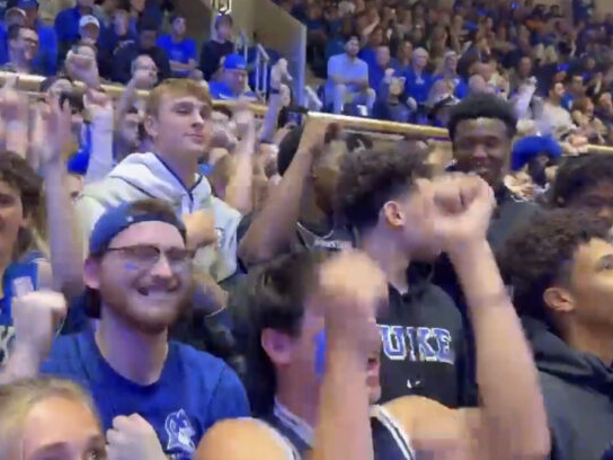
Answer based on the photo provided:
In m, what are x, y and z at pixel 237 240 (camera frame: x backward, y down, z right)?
(-2.42, 0.03, -0.16)

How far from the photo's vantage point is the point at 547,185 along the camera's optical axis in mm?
3419

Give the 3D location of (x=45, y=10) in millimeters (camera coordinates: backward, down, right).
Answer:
(-6415, -1378, -1639)

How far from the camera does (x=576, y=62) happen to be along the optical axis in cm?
931

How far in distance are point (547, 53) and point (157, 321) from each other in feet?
28.3

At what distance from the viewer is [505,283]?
1989 millimetres

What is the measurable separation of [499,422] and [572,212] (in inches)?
25.3

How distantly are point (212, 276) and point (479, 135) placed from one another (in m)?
0.81

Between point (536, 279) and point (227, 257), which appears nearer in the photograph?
point (536, 279)

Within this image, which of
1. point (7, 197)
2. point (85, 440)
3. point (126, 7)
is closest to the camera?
point (85, 440)

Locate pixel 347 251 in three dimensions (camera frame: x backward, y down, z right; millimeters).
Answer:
(-1476, 32, 60)

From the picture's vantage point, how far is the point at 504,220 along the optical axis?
7.80ft

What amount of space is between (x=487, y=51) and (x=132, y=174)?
274 inches

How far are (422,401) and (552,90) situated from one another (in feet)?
21.2

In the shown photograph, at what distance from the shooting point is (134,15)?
21.8ft

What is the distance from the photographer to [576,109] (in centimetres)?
764

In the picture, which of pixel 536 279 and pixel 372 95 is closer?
pixel 536 279

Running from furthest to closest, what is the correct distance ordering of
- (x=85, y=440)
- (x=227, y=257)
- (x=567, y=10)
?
(x=567, y=10), (x=227, y=257), (x=85, y=440)

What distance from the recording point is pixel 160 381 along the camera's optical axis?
5.34 feet

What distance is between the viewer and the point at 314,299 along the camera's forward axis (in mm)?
1423

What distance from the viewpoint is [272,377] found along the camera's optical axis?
1502mm

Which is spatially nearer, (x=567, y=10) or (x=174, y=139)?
(x=174, y=139)

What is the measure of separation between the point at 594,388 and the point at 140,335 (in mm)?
805
